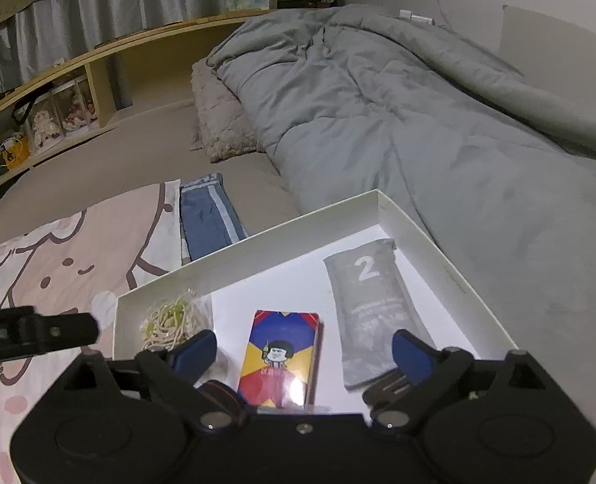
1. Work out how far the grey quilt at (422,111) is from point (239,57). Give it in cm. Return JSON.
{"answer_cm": 43.6}
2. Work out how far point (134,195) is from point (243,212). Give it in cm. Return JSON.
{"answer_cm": 21.2}
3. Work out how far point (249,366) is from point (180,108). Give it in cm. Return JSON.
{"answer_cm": 93.2}
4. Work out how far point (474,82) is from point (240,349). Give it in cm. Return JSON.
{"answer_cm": 55.7}
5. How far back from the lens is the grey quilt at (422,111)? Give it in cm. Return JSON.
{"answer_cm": 38.4}
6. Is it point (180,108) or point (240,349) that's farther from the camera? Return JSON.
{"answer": "point (180,108)"}
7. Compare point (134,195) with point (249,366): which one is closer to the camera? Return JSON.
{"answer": "point (249,366)"}
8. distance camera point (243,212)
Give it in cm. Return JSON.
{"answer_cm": 49.4}
